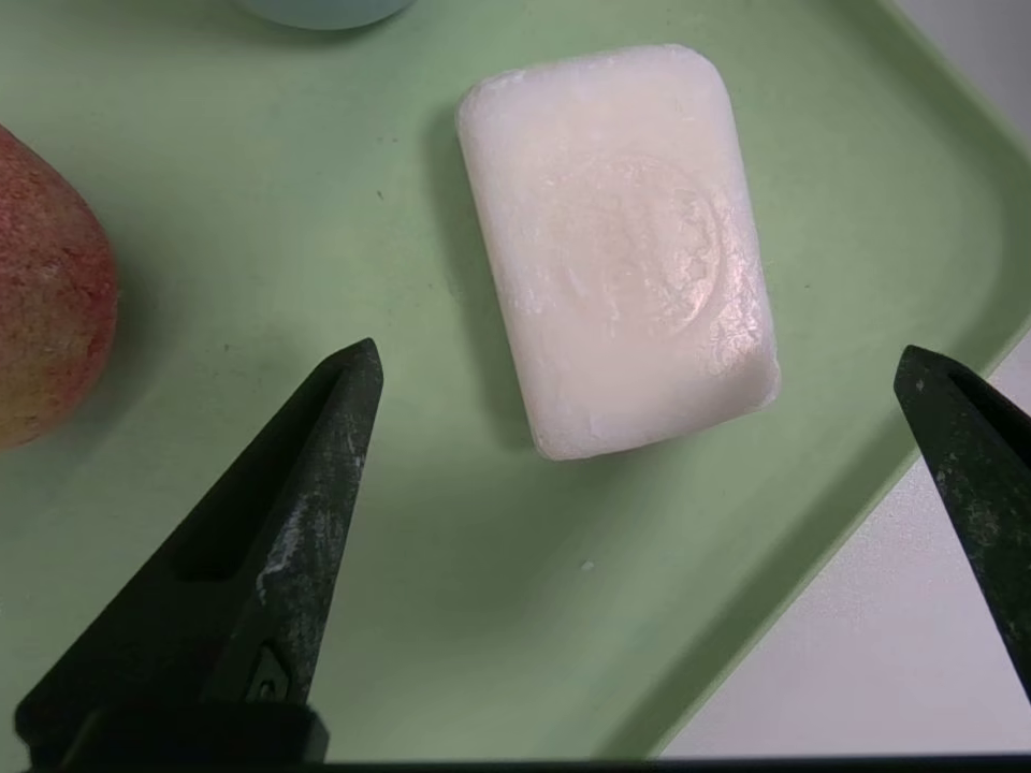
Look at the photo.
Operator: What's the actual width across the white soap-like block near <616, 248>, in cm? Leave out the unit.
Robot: 5.9
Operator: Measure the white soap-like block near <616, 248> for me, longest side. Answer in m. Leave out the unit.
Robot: 0.084
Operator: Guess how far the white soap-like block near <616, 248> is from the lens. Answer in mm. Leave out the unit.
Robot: 150
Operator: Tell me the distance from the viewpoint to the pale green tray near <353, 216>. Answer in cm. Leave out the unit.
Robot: 17.0
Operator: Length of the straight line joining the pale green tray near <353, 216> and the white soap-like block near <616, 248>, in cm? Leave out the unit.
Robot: 6.8
